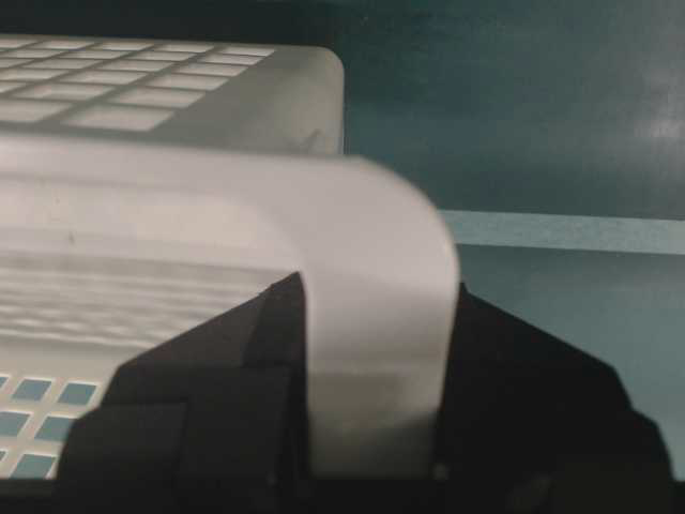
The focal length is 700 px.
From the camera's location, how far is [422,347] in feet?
0.294

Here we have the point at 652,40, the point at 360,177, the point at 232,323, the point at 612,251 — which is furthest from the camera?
the point at 612,251

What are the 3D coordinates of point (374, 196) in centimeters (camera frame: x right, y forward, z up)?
(0.4, 8.3, 0.8)

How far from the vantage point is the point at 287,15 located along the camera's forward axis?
18.4 cm

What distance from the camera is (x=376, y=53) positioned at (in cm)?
18.7

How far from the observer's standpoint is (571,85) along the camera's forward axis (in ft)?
0.613

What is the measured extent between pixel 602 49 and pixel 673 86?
0.022 m

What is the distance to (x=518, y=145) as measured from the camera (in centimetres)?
19.7

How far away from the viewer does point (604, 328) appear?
0.226m

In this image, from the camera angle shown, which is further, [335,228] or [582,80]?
[582,80]

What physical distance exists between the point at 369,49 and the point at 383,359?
4.67 inches

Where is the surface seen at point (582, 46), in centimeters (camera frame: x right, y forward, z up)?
(6.4, 18.2, 5.8)

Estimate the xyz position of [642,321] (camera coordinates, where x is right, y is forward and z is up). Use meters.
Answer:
(0.098, 0.223, -0.018)

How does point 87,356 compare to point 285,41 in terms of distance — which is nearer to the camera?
point 285,41

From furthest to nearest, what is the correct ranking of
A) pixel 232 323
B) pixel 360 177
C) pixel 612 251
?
1. pixel 612 251
2. pixel 232 323
3. pixel 360 177

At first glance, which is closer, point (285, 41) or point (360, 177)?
point (360, 177)

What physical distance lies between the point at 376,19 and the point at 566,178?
7.1 cm

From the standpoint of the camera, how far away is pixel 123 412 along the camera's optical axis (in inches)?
3.31

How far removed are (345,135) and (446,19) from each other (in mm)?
42

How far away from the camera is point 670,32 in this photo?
0.584ft

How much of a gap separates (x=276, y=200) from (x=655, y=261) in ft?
0.544

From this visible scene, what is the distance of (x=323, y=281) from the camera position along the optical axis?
8.7cm
